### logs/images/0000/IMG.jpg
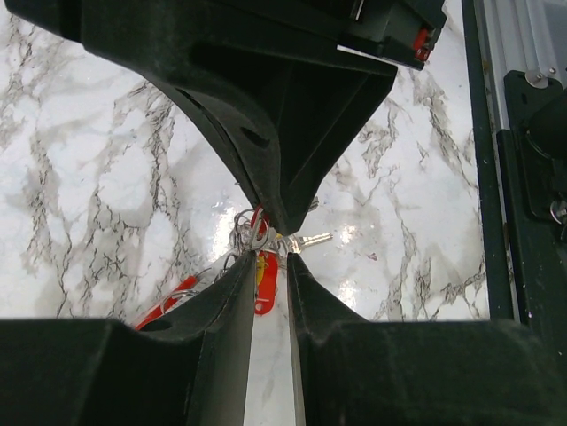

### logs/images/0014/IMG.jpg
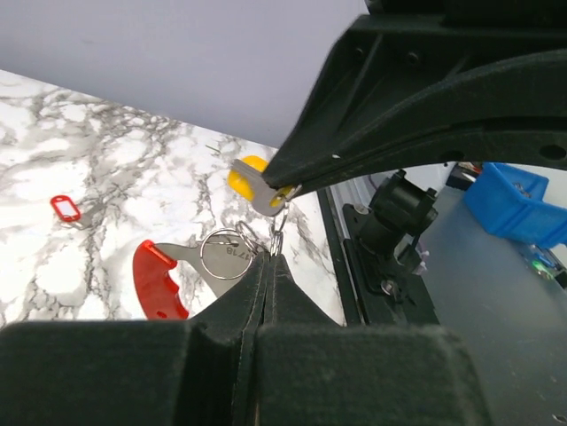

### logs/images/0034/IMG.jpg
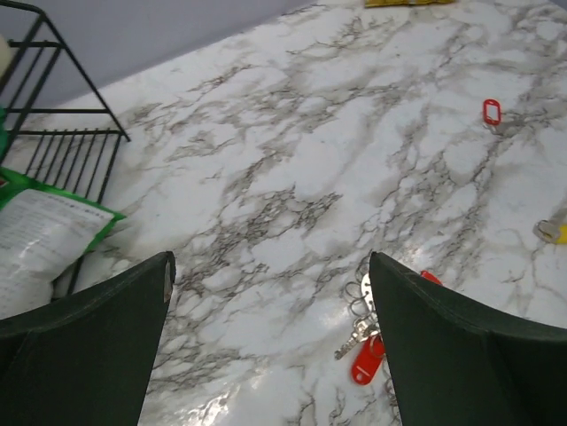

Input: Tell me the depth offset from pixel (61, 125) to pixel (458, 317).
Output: -372 mm.
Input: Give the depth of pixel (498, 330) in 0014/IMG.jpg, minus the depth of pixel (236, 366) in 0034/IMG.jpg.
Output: 222 mm.
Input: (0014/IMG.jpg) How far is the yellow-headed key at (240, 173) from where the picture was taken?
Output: 180 mm.
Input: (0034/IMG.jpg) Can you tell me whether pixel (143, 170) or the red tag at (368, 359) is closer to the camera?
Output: The red tag at (368, 359).
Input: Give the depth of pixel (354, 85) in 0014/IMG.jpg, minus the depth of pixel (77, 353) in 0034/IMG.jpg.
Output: 66 mm.
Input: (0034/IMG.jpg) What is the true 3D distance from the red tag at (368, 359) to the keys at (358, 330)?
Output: 28 mm.
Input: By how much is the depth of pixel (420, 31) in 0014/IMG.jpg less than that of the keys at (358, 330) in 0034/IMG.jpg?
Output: 211 mm.
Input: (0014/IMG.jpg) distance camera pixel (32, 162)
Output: 457 mm.
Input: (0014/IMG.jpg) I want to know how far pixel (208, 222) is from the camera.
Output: 495 mm.
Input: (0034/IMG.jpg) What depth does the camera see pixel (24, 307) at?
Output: 277 mm.
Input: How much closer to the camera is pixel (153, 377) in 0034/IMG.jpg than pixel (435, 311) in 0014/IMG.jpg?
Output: 206 mm.
